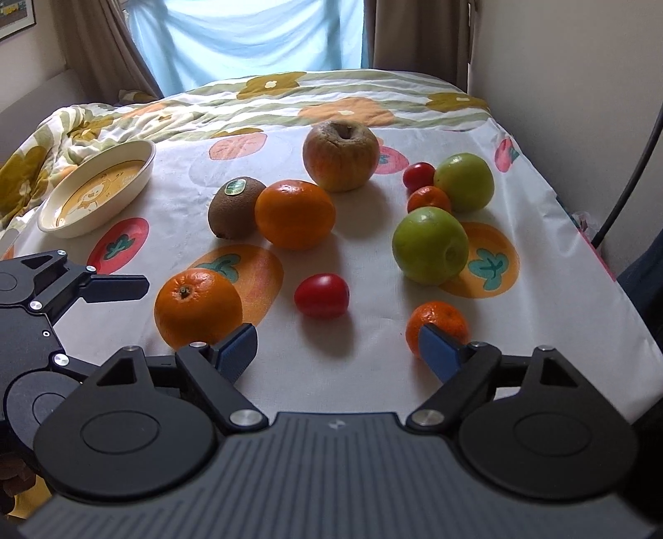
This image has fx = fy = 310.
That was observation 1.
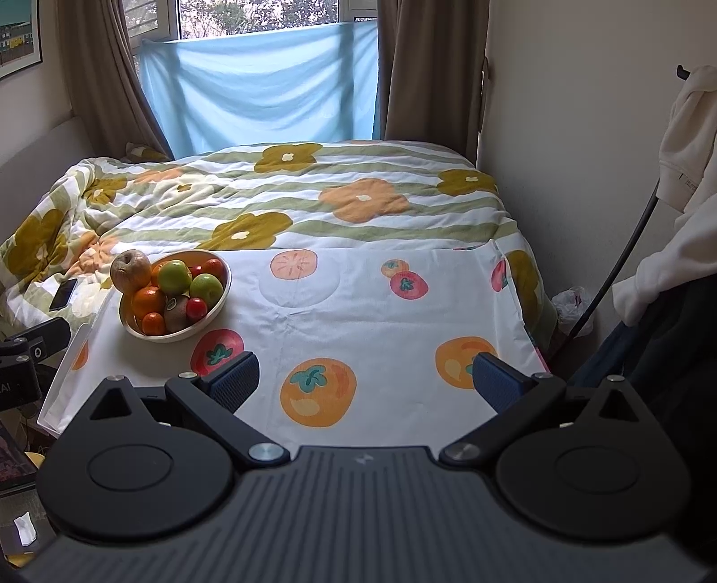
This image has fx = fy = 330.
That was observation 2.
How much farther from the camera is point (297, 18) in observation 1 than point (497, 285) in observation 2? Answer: 716 mm
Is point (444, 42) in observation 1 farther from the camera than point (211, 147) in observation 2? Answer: Nope
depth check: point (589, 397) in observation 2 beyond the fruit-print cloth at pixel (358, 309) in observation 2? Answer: Nope
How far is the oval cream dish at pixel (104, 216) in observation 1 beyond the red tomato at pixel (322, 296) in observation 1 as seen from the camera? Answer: 80 mm
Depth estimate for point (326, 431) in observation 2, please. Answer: 344 mm
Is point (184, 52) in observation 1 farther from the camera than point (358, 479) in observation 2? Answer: Yep
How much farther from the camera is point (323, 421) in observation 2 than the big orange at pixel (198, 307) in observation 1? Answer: 189 mm
